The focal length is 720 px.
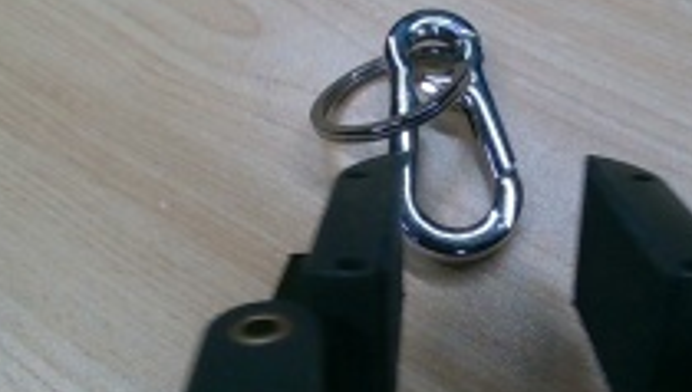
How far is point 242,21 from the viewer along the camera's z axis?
0.495ft

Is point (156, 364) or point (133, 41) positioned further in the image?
point (133, 41)

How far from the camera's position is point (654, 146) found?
12.3 cm

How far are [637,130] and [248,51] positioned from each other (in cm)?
7.7

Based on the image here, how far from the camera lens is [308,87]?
0.141 meters

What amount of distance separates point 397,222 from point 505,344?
1.52 inches

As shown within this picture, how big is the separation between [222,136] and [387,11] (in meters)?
0.042

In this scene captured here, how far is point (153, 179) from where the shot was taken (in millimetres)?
138

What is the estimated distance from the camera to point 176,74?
0.484 feet

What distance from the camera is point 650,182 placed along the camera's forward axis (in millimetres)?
87

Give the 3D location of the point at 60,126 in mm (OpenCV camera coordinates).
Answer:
(-55, -13, 146)

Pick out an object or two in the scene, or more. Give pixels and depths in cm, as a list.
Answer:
- silver carabiner clip (462, 242): 11.6 cm

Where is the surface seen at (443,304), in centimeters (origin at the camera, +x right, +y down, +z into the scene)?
(1.6, 1.8, 11.8)

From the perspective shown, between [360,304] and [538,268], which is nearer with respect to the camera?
[360,304]

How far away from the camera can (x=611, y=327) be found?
0.083 meters

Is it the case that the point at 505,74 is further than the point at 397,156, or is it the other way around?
the point at 505,74

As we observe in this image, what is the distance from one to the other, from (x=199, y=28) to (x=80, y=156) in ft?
0.115

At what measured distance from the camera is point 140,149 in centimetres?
14.1
